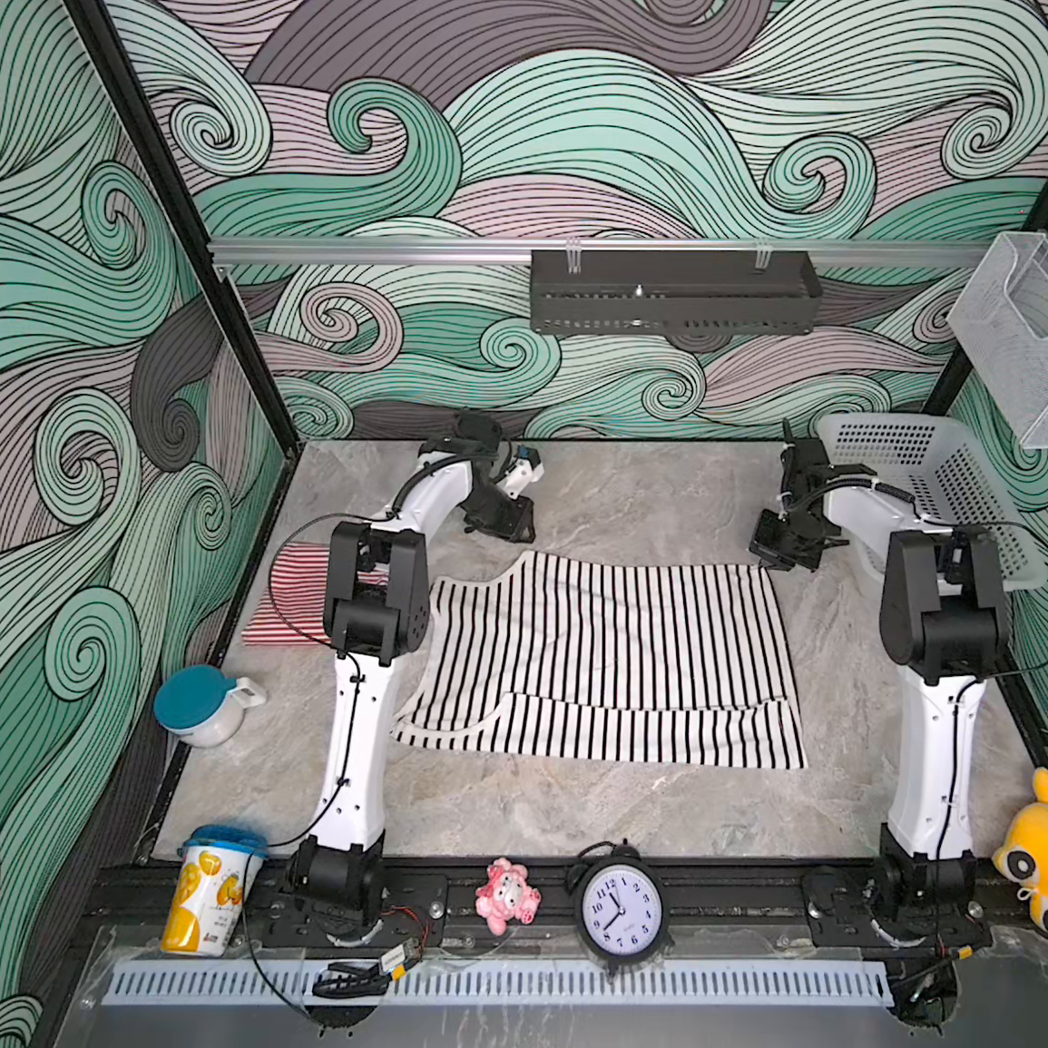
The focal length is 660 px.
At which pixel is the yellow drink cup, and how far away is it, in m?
(219, 862), 0.718 m
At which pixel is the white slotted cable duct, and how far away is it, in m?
(858, 983), 0.709 m
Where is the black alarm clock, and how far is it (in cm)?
(622, 907), 72.7 cm
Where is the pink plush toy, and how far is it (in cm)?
(504, 896), 72.6 cm
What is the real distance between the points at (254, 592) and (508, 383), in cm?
53.8
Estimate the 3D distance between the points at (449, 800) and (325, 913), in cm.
18.6
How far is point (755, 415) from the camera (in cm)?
123.6
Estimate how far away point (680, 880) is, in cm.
77.7
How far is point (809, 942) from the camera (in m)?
0.731
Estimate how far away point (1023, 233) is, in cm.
95.2
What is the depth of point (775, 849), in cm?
79.5
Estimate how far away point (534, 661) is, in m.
0.947
